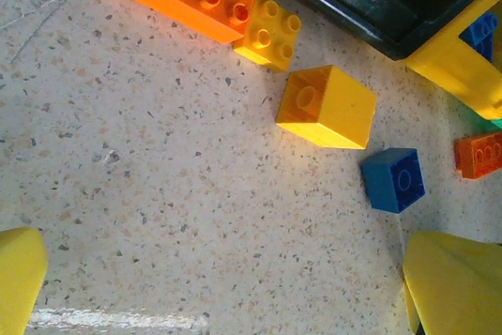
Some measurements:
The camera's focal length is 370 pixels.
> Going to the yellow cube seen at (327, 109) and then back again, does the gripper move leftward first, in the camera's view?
no
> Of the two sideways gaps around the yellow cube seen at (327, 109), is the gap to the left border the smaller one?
no
